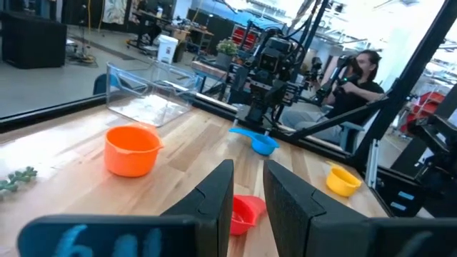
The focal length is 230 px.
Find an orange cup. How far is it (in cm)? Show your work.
Pixel: (127, 160)
Opposite edges: (105, 149), (158, 149)
Apparent span = 158 - 105 = 53 px
True span ≈ 7.6 cm
Distance = focal length × true span / apparent span = 230 × 7.6 / 53 = 33.0 cm
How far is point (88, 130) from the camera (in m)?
0.45
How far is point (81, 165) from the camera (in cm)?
35.1
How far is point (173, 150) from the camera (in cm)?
48.0
